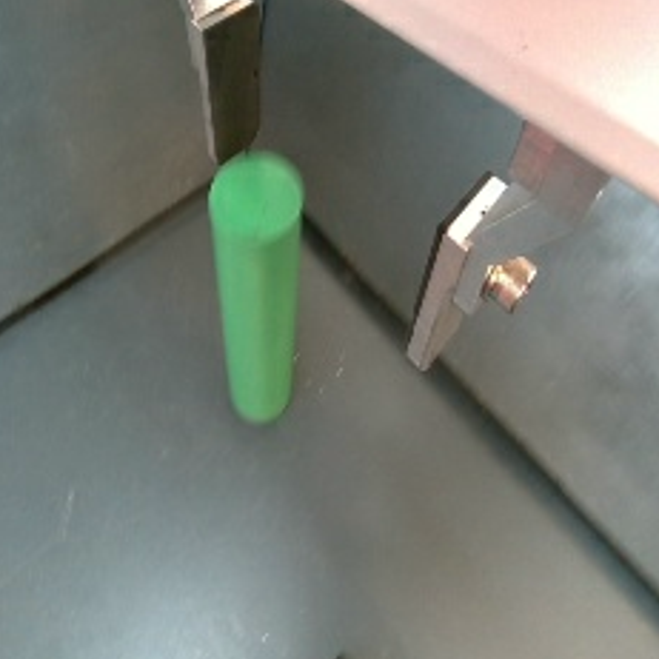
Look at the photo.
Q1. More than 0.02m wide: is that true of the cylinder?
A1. Yes.

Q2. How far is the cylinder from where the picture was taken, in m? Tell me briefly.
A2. The camera is 0.154m from the cylinder.

